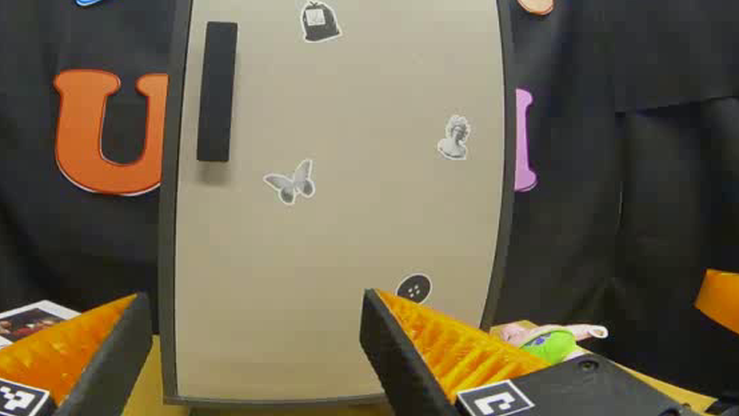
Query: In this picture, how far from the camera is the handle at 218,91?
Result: About 36.4 cm
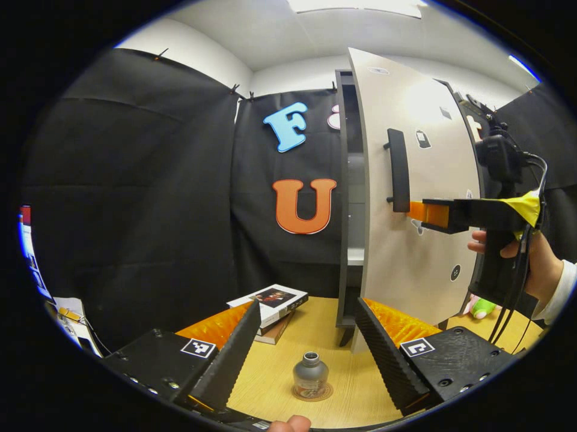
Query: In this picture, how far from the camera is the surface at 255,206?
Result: About 94.9 cm
